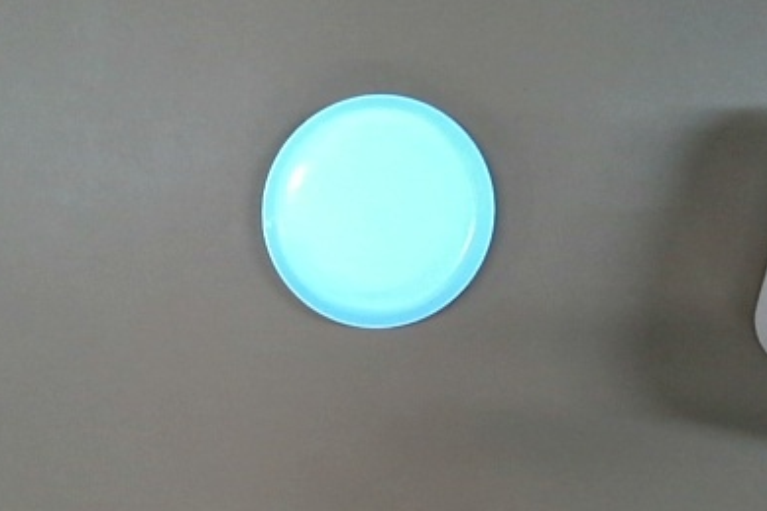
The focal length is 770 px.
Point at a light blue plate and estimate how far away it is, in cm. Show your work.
Position in the image: (380, 201)
Opposite edges: (262, 211), (494, 211)
Size in the image = 494 - 262 = 232 px
True size: about 18.6 cm
Depth = focal length * true size / size in the image = 770 * 18.6 / 232 = 61.7 cm
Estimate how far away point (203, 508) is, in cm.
68.2
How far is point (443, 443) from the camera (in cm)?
65.6
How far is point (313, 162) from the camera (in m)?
0.618
